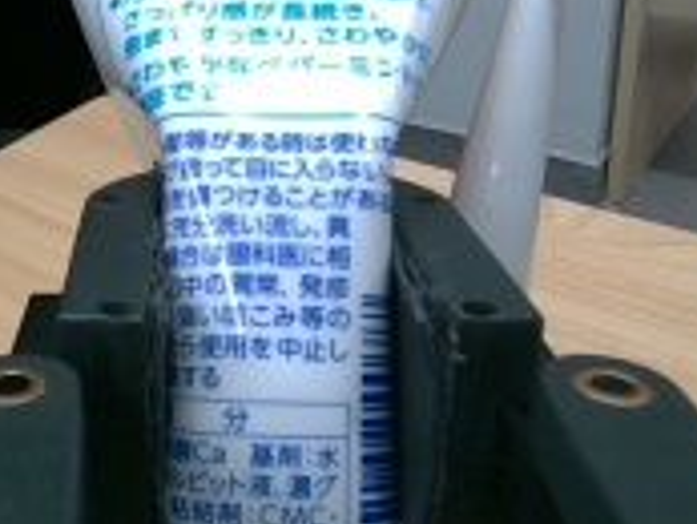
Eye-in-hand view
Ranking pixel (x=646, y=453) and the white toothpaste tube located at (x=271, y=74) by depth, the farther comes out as the white toothpaste tube located at (x=271, y=74).
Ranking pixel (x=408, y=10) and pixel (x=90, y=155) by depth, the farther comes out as pixel (x=90, y=155).
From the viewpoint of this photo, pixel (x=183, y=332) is 83 mm away.
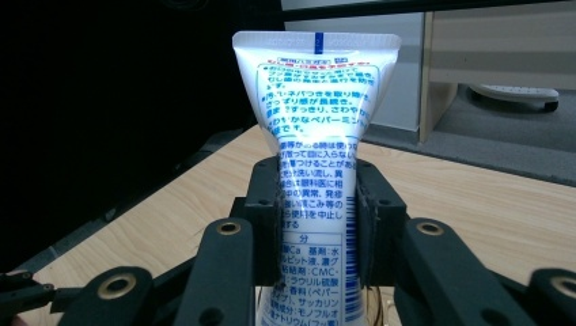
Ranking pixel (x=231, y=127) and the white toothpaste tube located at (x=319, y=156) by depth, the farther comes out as pixel (x=231, y=127).
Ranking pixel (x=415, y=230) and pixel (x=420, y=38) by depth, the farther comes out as pixel (x=420, y=38).
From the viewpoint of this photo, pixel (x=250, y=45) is 99 mm away.
